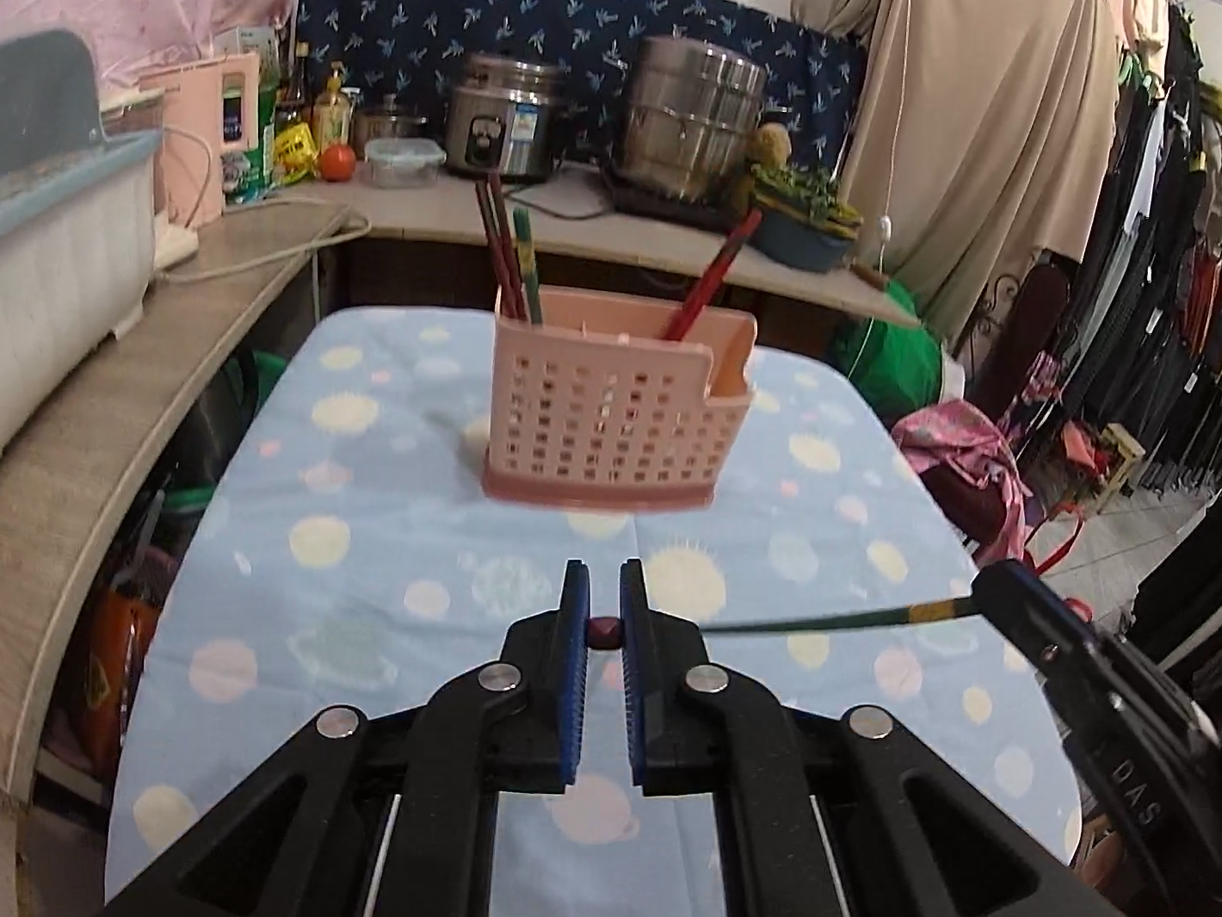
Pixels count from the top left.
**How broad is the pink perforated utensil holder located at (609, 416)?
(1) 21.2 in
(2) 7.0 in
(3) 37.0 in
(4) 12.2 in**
(2)

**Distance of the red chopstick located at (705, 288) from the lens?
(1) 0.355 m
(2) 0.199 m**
(1)

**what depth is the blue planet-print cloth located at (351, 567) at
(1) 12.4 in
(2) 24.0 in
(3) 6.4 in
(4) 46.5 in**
(1)

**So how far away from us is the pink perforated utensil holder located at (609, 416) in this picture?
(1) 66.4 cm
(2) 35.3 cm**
(2)

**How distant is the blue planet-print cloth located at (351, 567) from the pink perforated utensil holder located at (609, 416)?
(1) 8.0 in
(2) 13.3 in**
(1)

